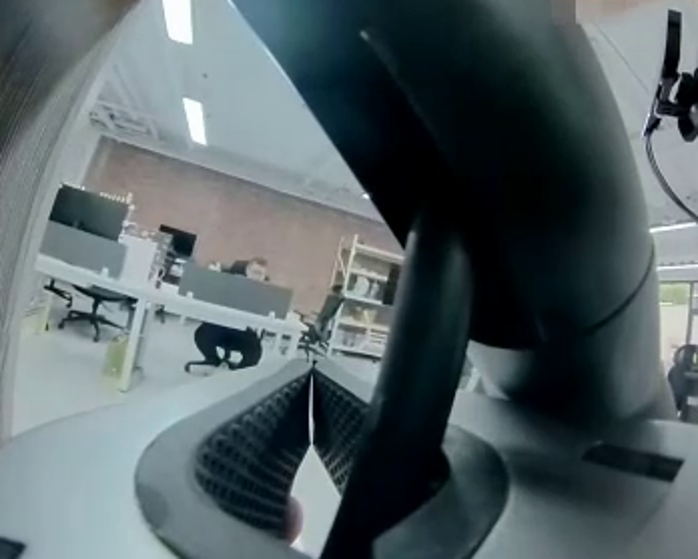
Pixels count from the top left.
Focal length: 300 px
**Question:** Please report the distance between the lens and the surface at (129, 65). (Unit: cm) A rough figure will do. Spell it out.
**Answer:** two hundred sixteen centimetres

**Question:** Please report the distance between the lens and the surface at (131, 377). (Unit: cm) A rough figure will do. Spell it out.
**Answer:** two hundred one centimetres

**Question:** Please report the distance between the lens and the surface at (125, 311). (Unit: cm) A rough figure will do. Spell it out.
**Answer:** three hundred three centimetres

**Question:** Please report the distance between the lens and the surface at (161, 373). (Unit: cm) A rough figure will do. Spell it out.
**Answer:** two hundred thirty-one centimetres

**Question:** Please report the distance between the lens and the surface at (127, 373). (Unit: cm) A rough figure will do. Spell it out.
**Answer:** one hundred eighty-two centimetres

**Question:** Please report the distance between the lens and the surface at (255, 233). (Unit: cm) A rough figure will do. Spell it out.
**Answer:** four hundred thirty-three centimetres

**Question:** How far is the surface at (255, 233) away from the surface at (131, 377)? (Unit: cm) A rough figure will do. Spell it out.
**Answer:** two hundred seventy-seven centimetres

